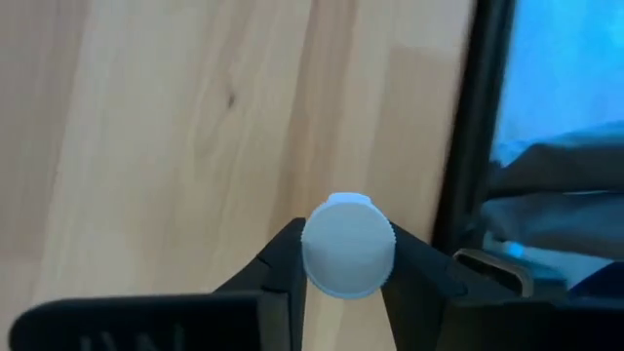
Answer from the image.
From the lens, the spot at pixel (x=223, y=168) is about 6.0 in away.
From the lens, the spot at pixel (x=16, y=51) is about 5.0 in away.
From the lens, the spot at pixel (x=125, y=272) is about 5.7 in away.
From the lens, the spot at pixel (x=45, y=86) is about 5.2 in away.
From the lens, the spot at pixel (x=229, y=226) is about 6.1 in away.
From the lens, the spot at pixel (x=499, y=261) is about 5.8 in away.
